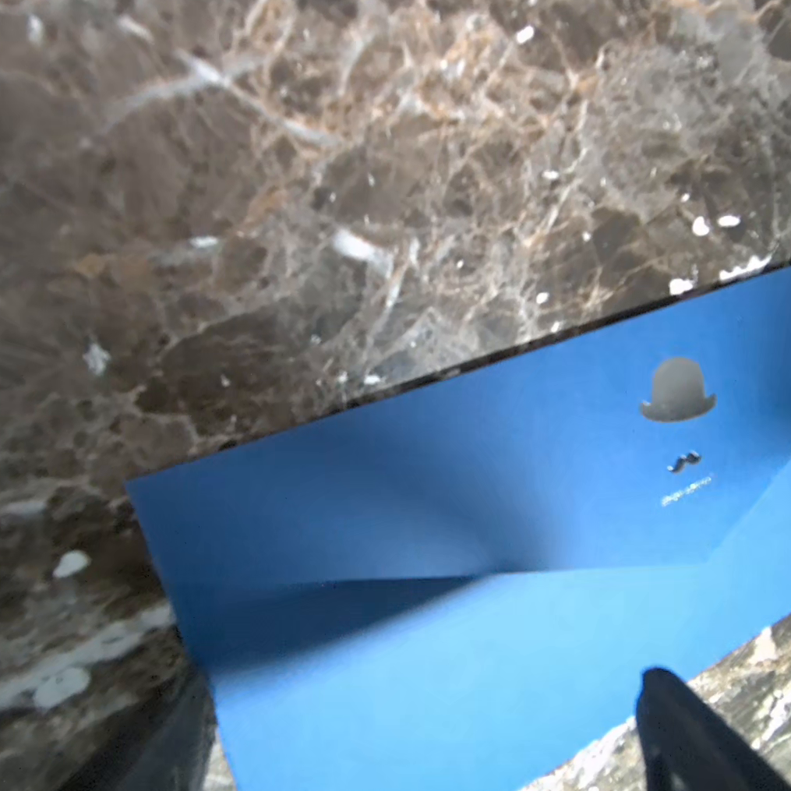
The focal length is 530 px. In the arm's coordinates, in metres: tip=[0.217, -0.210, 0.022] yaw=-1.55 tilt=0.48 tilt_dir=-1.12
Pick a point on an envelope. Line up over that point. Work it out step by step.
Envelope: at (485, 589)
Where the gripper would land: (380, 638)
Gap right in the picture ≈ 0.025 m
Gap up in the picture ≈ 0.003 m
Picture right, in the arm's axes = (cos(yaw), sin(yaw)) = (cos(-1.55), sin(-1.55)) = (0.021, -1.000)
Picture up, in the arm's axes = (-sin(yaw), cos(yaw)) = (1.000, 0.021)
Move = gap right × picture right + gap up × picture up = 0.025 × (0.021, -1.000) + 0.003 × (1.000, 0.021) = (0.004, -0.025) m
Goal = tip + move = (0.217, -0.210) + (0.004, -0.025) = (0.221, -0.235) m
Length of the move = √(0.004² + (-0.025)²) = 0.025 m
Lined up before moving (within 0.02 m)? 0.025 ≥ 0.02, so no
